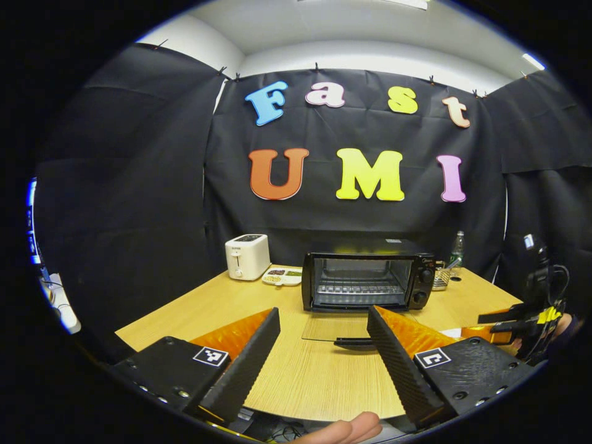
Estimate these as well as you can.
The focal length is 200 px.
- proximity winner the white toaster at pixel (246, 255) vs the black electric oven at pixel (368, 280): black electric oven
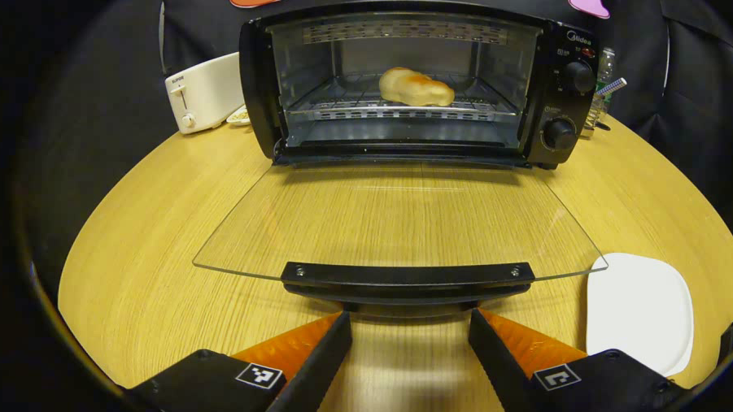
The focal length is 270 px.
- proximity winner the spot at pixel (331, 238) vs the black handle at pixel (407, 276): black handle at pixel (407, 276)
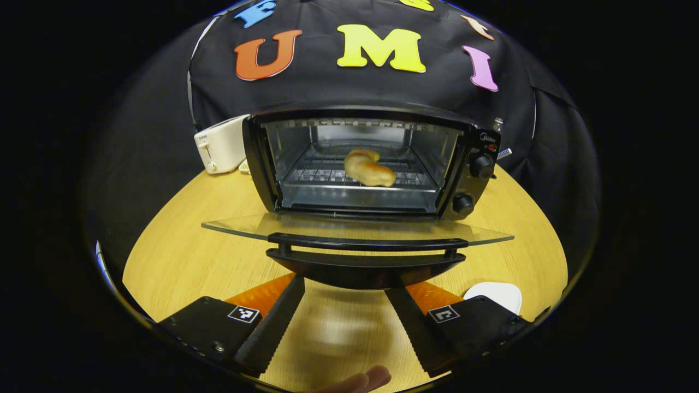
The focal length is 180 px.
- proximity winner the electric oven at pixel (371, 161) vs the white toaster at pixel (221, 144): electric oven
